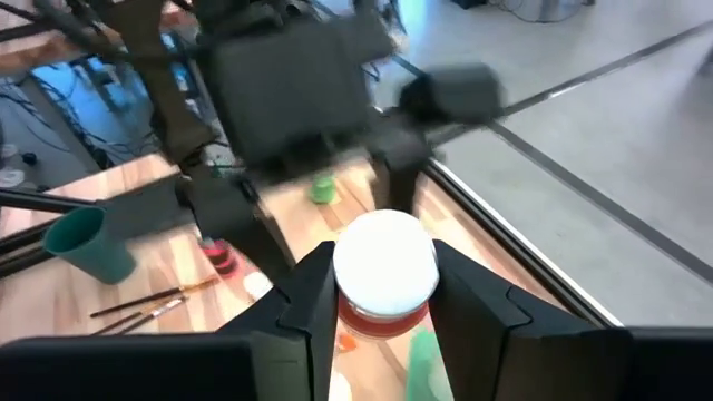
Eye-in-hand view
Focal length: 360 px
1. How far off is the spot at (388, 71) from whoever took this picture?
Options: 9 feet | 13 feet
9 feet
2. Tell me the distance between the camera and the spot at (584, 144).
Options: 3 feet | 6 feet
6 feet
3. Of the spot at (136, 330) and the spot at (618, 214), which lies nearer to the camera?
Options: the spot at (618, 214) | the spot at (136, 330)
the spot at (136, 330)
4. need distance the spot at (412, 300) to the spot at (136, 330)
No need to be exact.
2 feet.
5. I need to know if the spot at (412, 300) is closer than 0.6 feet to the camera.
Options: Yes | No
Yes
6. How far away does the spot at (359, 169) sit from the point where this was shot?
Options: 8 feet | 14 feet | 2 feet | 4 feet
2 feet
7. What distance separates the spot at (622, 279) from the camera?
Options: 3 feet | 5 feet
5 feet
